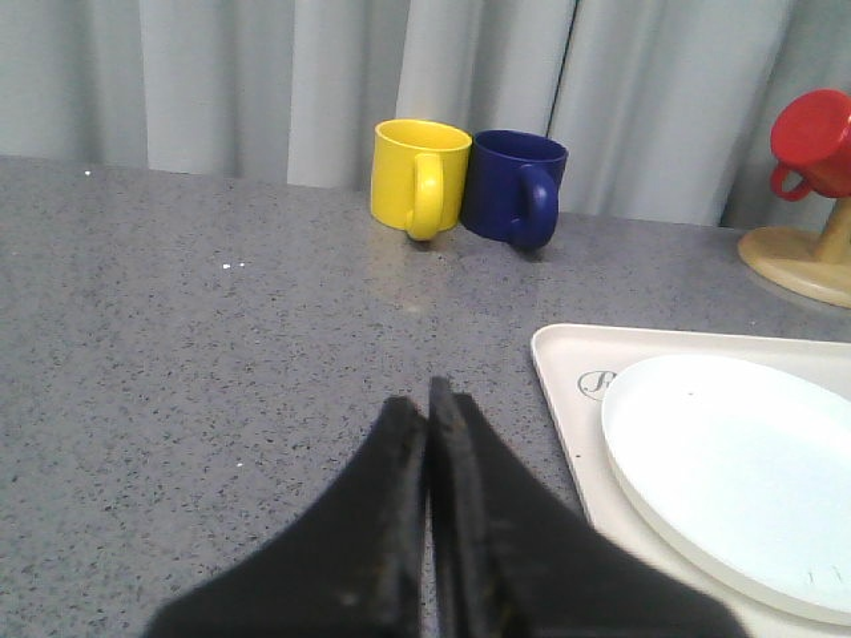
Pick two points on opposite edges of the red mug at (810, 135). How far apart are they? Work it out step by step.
True size ≈ 8.0 cm
Edges: (810, 92), (810, 190)
Apparent size = 190 − 92 = 98 px
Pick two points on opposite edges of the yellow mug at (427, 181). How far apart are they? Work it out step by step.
True size ≈ 8.4 cm
Edges: (373, 172), (463, 187)
Apparent size = √((463 − 373)² + (187 − 172)²) = 91 px
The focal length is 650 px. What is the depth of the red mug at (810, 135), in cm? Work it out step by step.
Distance from the camera = focal length × true size ÷ apparent size = 650 × 8.0 ÷ 98 = 53.1 cm
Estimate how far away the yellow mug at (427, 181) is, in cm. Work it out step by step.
Distance from the camera = focal length × true size ÷ apparent size = 650 × 8.4 ÷ 91 = 60.0 cm
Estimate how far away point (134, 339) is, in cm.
40.6
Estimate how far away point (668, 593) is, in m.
0.06
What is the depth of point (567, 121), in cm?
63.7
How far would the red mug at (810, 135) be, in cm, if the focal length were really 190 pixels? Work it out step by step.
Distance from the camera = focal length × true size ÷ apparent size = 190 × 8.0 ÷ 98 = 15.5 cm
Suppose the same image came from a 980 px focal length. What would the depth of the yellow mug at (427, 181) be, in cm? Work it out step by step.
Distance from the camera = focal length × true size ÷ apparent size = 980 × 8.4 ÷ 91 = 90.5 cm
